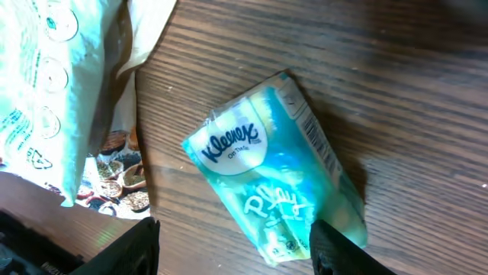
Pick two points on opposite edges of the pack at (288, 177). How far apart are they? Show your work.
True size ≈ 5.4 cm
Edges: (230, 212), (333, 152)
Size in the image = √((333 - 230)² + (212 - 152)²) = 119 px
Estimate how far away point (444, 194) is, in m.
0.10
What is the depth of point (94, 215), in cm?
23.3
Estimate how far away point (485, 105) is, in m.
0.08
